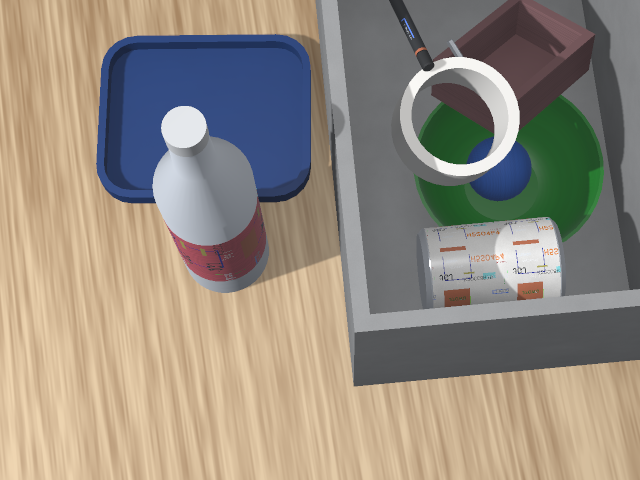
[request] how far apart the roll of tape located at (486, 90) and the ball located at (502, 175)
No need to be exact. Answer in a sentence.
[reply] Taking depth into account, the roll of tape located at (486, 90) and the ball located at (502, 175) are 98 mm apart.
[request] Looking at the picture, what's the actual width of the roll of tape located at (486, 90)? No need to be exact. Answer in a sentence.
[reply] To fit around the roll of tape located at (486, 90), the fingers should spread 101 mm.
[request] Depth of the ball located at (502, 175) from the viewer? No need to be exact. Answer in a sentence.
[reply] The ball located at (502, 175) has a depth from the camera of 1071 mm.
